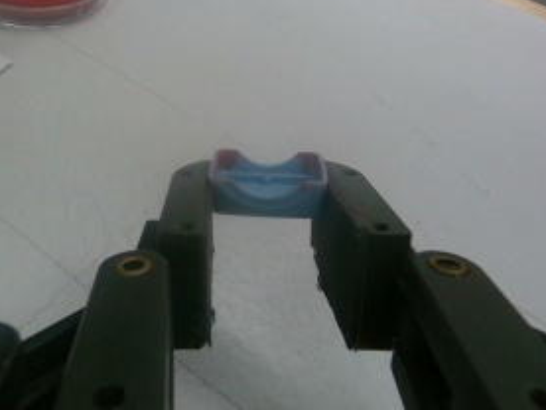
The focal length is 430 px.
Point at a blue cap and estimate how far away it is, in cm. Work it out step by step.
Position in the image: (267, 182)
Edges: (211, 182), (325, 186)
Size in the image = √((325 - 211)² + (186 - 182)²) = 114 px
Real size ≈ 2.2 cm
Depth = focal length × real size / size in the image = 430 × 2.2 / 114 = 8.3 cm
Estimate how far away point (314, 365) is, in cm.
13.5
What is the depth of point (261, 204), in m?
0.081
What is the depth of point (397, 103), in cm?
23.7
